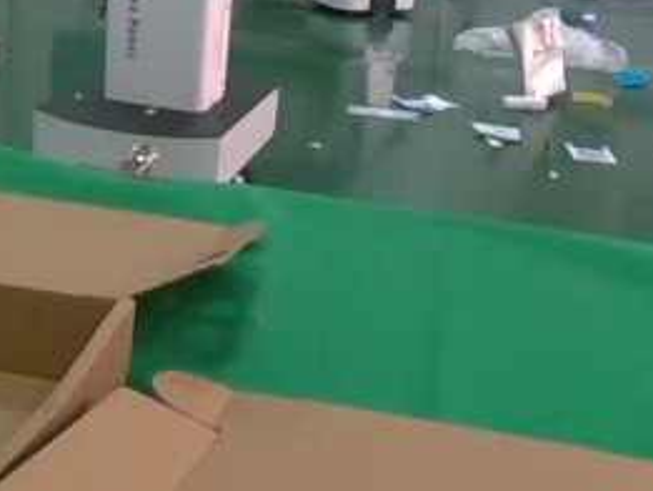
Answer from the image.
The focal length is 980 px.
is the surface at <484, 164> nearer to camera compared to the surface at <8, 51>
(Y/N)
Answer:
Y
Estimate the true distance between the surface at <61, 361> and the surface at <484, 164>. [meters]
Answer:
approx 2.99 m
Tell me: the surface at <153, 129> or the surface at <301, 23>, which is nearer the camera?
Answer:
The surface at <153, 129> is closer to the camera.
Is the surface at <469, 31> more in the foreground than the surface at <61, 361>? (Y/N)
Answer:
N
